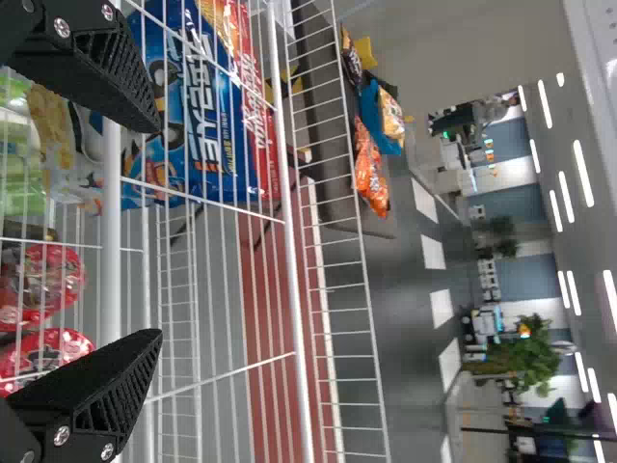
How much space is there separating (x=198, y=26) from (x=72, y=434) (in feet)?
1.530

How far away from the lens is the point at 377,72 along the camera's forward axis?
1816mm

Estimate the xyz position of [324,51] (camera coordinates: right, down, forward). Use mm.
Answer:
(39, -598, 1272)

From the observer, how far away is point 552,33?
1565 mm

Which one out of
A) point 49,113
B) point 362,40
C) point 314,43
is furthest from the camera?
point 362,40

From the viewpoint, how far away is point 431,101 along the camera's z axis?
6.675 feet

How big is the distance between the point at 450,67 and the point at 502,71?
0.258m

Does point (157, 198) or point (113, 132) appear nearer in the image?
point (113, 132)

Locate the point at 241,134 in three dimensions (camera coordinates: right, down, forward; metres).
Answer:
(-0.089, -0.119, 0.477)

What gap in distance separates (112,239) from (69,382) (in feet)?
0.581

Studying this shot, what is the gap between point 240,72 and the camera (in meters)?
0.481

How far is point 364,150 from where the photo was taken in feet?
4.335

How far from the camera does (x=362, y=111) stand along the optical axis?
4.897 ft

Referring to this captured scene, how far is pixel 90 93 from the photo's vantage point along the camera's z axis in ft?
0.396

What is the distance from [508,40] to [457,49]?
0.207m

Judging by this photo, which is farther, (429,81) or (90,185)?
(429,81)

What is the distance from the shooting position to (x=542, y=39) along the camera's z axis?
5.233ft

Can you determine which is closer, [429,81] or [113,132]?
[113,132]

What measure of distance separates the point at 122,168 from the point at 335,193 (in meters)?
0.763

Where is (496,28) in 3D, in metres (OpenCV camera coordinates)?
(0.762, -0.834, 1.558)

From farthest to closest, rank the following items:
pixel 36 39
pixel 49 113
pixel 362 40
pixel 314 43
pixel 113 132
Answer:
pixel 362 40 > pixel 314 43 > pixel 49 113 > pixel 113 132 > pixel 36 39

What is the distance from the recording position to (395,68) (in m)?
1.783

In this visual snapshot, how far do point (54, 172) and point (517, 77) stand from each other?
2006 mm
